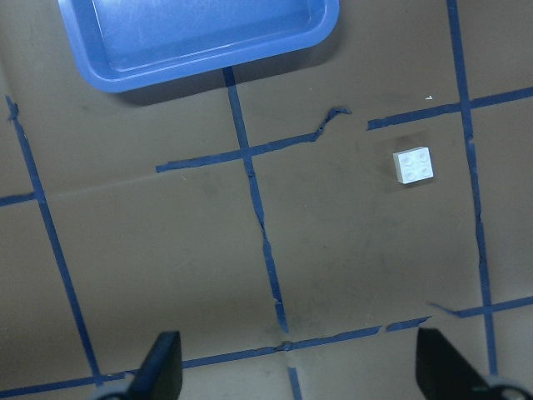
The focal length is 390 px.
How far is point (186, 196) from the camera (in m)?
0.435
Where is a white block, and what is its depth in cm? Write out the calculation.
Location: (413, 162)
Edges: (410, 149), (416, 180)
Size in the image = sqrt((416 - 410)^2 + (180 - 149)^2) = 32 px
Physical size: about 3.3 cm
Depth = focal length * physical size / size in the image = 390 * 3.3 / 32 = 40.2 cm
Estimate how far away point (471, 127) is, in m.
0.416
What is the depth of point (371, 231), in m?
0.438
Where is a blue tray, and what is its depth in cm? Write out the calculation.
Location: (128, 43)
Edges: (71, 46), (310, 46)
Size in the image = 310 - 71 = 239 px
Physical size: about 23.5 cm
Depth = focal length * physical size / size in the image = 390 * 23.5 / 239 = 38.3 cm
